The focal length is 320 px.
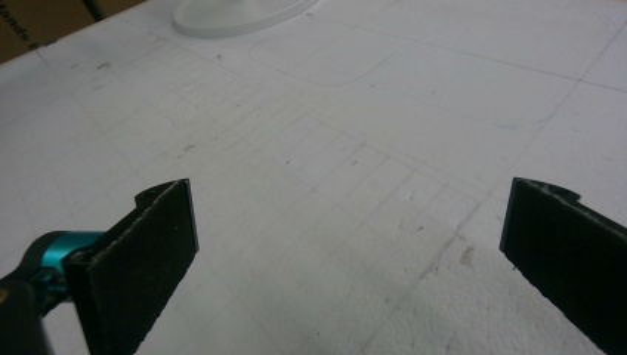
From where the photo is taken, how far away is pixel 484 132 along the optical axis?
20.1 cm

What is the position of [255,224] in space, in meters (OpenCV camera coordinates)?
(-0.033, 0.027, 0.184)

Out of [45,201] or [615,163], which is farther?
[45,201]

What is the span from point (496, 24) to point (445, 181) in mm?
196

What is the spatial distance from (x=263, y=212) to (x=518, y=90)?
192mm

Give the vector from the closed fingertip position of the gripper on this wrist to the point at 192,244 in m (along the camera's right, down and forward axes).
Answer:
(-0.042, 0.012, -0.023)

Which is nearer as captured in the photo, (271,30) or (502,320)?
(502,320)

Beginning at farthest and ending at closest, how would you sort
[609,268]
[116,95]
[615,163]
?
[116,95], [615,163], [609,268]

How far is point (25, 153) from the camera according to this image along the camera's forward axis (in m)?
0.283

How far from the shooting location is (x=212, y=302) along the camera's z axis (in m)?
0.157

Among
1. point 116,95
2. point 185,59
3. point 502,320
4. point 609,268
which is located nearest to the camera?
point 609,268

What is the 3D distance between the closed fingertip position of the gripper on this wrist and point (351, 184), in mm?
81

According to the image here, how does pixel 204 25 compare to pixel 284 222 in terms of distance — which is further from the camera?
pixel 204 25

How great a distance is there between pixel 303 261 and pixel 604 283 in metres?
0.121

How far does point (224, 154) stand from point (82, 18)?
1.710 metres

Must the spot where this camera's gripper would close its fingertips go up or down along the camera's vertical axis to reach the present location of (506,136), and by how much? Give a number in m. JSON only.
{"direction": "up", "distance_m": 0.031}

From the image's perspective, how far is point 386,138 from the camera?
0.699 feet

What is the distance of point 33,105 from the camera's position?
0.345 m

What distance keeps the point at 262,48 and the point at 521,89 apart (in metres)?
0.242

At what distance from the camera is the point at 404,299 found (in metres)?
0.142

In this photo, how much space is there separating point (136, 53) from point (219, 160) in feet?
0.861

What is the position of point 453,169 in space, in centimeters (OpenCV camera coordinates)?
(8.1, -0.4, 18.6)

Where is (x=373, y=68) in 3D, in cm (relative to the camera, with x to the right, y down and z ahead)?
(5.1, -9.2, 27.3)

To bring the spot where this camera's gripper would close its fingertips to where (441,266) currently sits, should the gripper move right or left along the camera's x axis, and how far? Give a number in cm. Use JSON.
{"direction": "right", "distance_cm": 5.1}

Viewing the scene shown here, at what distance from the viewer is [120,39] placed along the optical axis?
0.438 m

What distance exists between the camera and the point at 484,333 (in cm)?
12.8

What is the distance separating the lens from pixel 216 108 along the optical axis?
0.899ft
